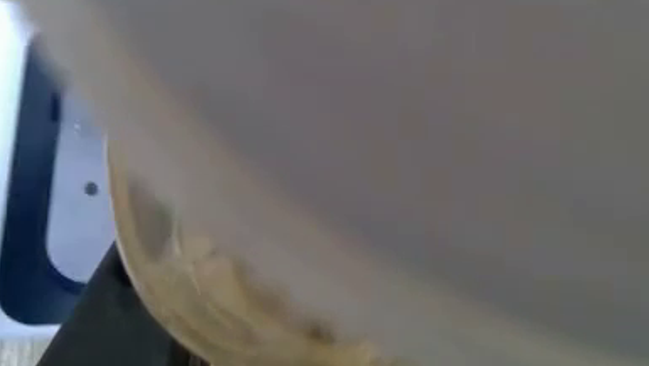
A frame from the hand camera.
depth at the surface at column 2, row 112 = 5.8 inches
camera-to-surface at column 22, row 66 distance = 6.0 inches
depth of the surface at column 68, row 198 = 6.3 inches
